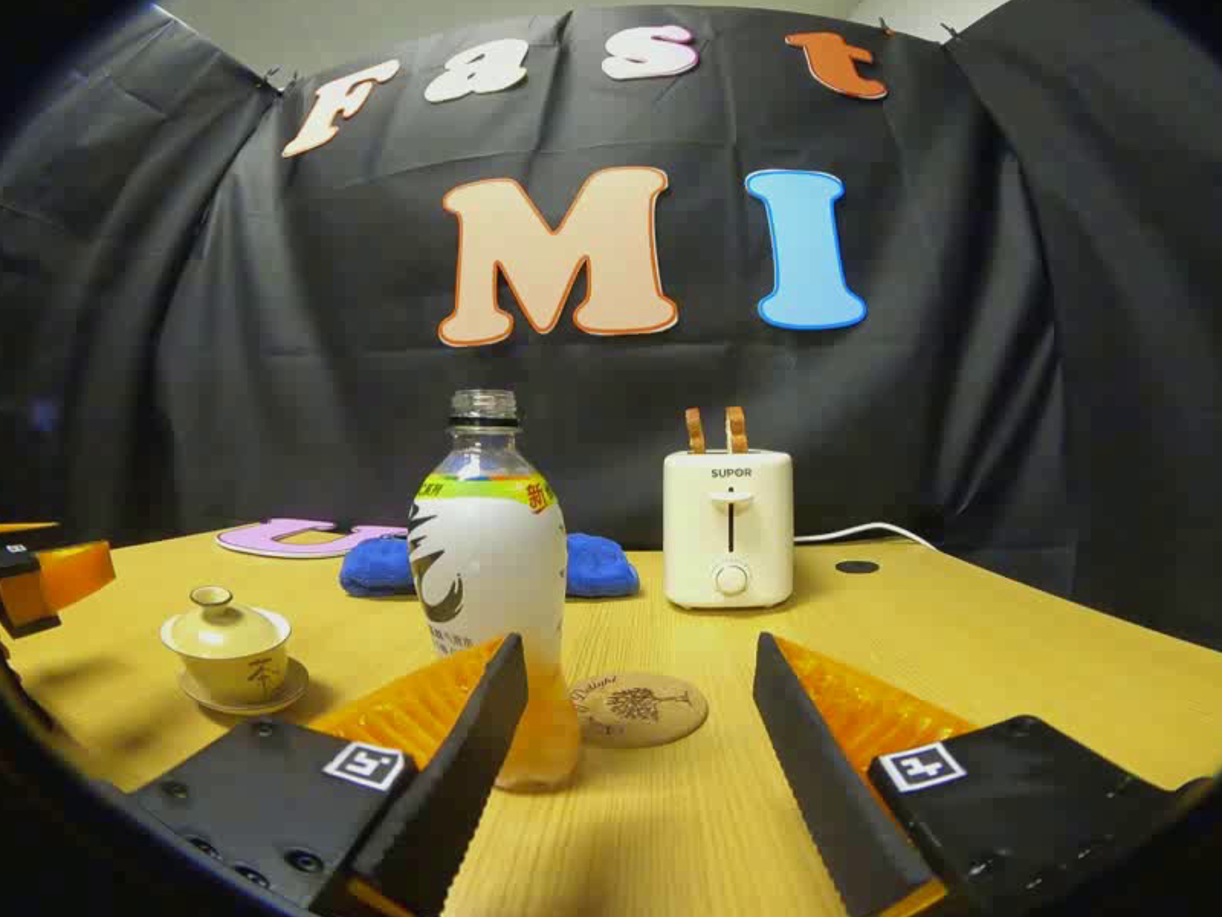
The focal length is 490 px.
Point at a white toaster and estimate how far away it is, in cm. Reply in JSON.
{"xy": [729, 489], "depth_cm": 45.7}
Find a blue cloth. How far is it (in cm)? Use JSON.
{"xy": [376, 573], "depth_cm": 45.5}
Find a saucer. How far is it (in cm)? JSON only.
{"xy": [294, 668], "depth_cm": 22.0}
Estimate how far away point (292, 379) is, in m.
0.80
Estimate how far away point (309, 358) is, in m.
0.80
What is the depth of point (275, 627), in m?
0.22
